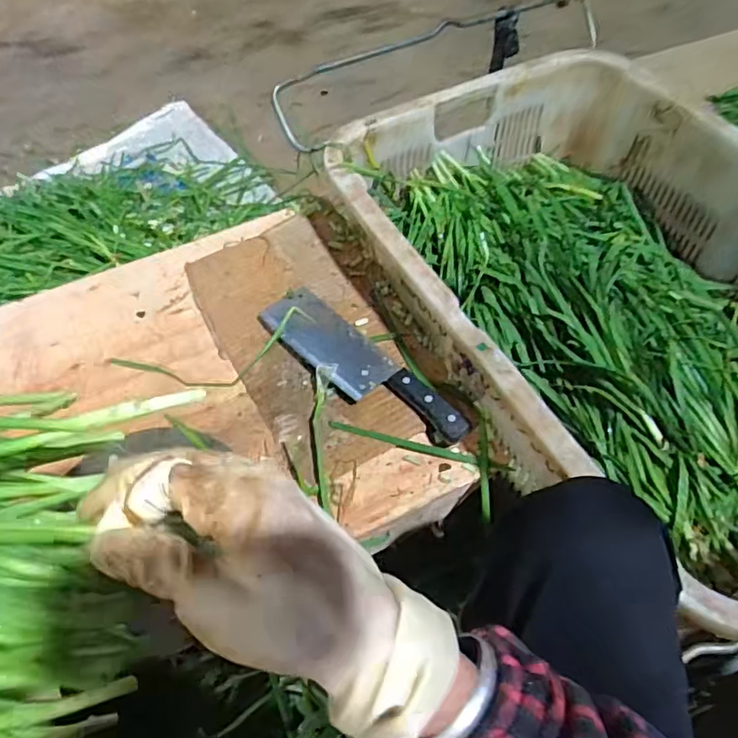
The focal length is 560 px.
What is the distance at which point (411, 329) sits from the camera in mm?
642

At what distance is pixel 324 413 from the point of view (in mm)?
582

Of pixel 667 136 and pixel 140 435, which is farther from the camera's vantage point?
pixel 667 136

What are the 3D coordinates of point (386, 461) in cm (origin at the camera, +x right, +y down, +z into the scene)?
(1.7, 9.2, 55.3)

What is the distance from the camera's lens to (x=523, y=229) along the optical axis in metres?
0.677

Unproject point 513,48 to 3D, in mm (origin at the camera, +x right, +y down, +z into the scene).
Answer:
(196, -434, 755)

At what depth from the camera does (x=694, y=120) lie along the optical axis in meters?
0.689

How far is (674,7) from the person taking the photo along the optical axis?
53.52 inches

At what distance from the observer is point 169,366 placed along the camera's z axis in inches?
24.61

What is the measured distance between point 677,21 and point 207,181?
1.188 meters

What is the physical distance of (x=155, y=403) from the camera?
0.835ft

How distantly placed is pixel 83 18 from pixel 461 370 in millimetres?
1634

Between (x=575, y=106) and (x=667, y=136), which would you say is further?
(x=575, y=106)

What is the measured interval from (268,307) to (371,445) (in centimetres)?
20.4

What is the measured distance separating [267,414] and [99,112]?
3.564 ft

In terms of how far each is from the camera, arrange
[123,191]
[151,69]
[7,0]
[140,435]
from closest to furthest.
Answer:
[140,435]
[123,191]
[151,69]
[7,0]

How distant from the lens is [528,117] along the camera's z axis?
81.1 cm

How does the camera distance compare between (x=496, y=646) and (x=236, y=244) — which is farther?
(x=236, y=244)

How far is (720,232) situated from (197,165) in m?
0.959

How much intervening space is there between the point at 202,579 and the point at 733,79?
3.703 ft

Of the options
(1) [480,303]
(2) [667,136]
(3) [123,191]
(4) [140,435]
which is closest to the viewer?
(4) [140,435]

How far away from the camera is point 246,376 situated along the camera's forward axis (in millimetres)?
613

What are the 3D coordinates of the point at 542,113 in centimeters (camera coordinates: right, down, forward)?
(25.3, -37.2, 81.3)
